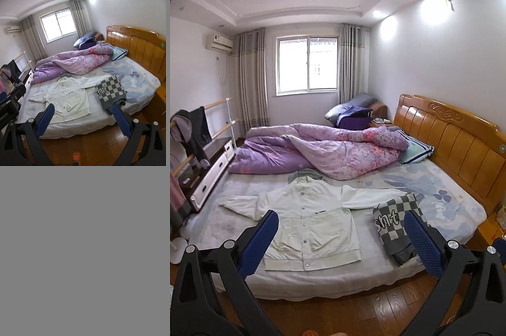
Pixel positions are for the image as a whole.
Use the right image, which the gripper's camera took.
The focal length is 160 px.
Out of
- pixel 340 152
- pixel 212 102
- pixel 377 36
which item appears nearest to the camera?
pixel 340 152

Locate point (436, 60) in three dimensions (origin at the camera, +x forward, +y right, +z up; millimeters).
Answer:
(1179, 1087, 1202)

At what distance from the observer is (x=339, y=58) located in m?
2.822

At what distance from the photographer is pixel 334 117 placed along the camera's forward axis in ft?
9.222

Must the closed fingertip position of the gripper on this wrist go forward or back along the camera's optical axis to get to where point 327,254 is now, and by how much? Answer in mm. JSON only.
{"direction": "forward", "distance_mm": 528}

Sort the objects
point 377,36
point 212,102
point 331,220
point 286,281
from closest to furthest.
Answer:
point 286,281 → point 331,220 → point 212,102 → point 377,36

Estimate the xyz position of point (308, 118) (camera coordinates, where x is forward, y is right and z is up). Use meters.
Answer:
(3.403, -0.678, 1.126)

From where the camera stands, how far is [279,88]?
3.079 meters

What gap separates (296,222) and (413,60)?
2.296 meters

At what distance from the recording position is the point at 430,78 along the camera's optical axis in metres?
1.380

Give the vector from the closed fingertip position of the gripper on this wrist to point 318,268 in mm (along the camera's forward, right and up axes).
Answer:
(465, -89, -417)

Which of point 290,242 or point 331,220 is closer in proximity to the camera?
point 290,242

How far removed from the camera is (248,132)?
1637 mm

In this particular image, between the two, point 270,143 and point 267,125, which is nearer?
point 270,143

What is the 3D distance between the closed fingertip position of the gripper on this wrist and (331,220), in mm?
758

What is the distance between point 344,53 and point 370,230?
344.6 centimetres

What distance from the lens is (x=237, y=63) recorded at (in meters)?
2.342

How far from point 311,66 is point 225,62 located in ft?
6.564

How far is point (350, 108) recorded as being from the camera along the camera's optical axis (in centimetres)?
269.0

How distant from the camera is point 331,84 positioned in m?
3.267

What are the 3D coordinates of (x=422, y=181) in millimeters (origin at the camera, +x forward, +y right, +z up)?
(1144, 679, -115)

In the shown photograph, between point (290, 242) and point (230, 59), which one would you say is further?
point (230, 59)

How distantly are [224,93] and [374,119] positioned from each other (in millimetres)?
3114

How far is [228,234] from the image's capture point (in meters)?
0.667

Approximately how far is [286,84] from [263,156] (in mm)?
2603

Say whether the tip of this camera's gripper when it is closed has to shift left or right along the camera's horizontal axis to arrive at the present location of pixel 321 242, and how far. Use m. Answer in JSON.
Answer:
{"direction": "left", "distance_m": 0.085}

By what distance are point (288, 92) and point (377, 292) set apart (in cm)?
370.8
